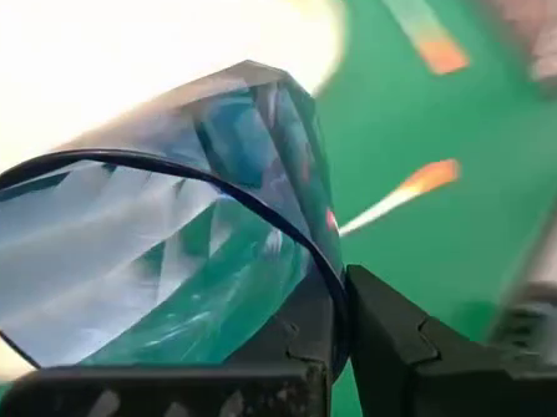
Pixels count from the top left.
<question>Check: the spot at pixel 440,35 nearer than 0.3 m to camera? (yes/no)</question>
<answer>No.</answer>
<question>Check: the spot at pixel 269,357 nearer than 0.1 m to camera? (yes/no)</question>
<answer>Yes.</answer>
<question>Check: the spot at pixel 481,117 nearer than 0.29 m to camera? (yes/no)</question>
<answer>No.</answer>
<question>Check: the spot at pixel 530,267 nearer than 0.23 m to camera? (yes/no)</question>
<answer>No.</answer>
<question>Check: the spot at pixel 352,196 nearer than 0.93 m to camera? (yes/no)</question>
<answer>Yes.</answer>
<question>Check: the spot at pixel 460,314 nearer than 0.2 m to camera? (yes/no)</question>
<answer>No.</answer>
